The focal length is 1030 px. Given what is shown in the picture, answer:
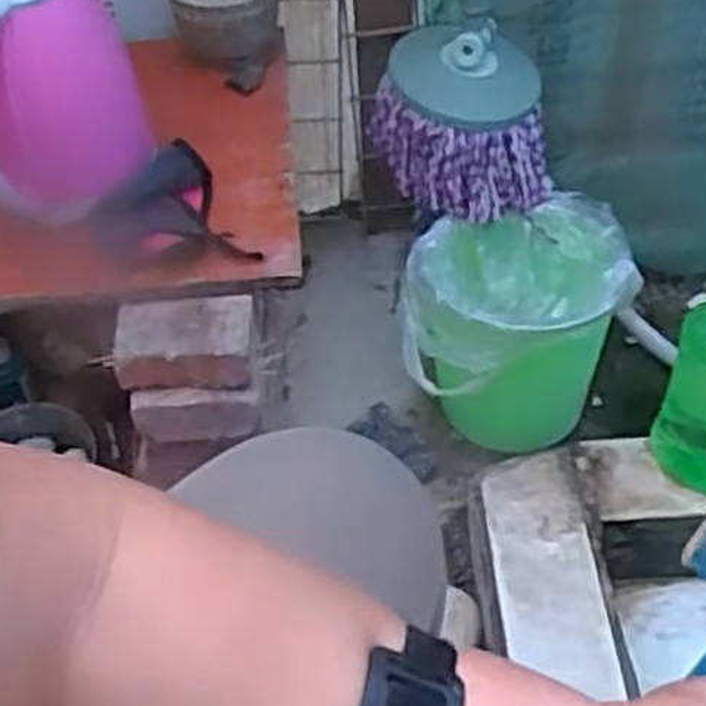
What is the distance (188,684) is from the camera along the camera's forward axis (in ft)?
1.109

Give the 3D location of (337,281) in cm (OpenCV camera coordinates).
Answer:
(-2.0, -9.5, 135.5)

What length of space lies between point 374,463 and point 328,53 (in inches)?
28.37

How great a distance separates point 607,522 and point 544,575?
0.283 ft

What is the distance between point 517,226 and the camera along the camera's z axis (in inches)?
43.95

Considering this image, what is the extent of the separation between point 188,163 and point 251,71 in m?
0.183

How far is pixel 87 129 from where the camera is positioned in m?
0.886

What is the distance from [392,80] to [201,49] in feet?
0.669

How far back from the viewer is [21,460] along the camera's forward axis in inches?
13.55

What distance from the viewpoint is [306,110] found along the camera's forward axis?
49.45 inches

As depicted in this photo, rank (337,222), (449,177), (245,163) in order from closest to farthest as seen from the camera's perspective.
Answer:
(245,163) < (449,177) < (337,222)

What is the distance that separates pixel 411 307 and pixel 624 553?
328 millimetres

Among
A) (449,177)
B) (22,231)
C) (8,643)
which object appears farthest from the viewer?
(449,177)

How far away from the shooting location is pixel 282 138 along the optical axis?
3.285 ft

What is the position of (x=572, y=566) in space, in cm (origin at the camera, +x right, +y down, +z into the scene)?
(19.9, 19.3, 94.2)

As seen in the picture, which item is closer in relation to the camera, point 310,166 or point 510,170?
point 510,170

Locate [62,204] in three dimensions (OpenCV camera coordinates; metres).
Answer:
(-0.252, -0.129, 0.896)

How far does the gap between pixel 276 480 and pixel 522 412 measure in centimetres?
57.5

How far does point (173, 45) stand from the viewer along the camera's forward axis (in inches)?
43.85

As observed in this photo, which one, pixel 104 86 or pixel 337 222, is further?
pixel 337 222

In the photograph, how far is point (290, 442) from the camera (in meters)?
0.583

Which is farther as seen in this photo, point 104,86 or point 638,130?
point 638,130

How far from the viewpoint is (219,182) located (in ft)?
3.124
